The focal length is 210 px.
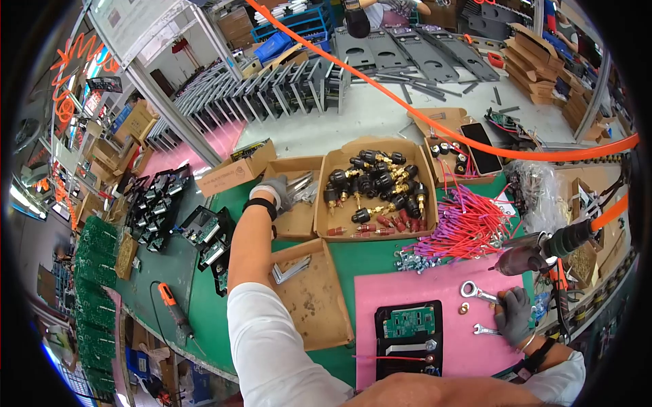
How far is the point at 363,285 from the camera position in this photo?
0.40 m

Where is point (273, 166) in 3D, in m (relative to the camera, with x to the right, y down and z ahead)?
(-0.157, -0.094, 0.582)

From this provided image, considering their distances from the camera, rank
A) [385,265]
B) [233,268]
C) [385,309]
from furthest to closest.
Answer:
[385,265]
[385,309]
[233,268]

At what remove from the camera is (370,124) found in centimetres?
63.0

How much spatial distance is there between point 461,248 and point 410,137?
0.35m

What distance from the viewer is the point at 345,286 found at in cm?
40.5

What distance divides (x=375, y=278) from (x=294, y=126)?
578mm

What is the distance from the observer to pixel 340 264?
0.43 metres

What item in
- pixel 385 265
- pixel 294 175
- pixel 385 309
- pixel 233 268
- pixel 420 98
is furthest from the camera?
pixel 420 98

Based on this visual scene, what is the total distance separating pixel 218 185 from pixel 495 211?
0.66m

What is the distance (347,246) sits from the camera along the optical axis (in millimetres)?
448

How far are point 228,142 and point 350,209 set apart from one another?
76.3cm

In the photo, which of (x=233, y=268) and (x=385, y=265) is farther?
(x=385, y=265)

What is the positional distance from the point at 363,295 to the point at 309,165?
344 millimetres

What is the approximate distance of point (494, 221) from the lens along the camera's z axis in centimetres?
34.7

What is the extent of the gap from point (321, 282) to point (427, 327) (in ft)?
0.78

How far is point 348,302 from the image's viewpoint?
0.39 m

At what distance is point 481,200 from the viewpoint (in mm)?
374

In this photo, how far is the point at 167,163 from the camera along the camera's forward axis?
100.6 centimetres

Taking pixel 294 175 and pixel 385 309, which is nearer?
pixel 385 309

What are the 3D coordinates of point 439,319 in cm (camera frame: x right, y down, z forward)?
(19.4, 21.0, 28.2)

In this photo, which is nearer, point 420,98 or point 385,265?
point 385,265

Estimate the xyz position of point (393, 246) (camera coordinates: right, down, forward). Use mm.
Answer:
(138, 101, 419)
